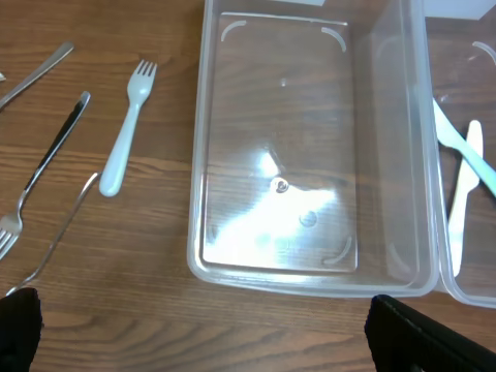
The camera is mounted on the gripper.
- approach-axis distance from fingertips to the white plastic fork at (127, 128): 28 centimeters
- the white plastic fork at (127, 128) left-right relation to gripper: left
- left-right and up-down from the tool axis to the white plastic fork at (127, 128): left 8 centimeters, then down 3 centimeters
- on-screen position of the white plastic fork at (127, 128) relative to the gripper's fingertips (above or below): above
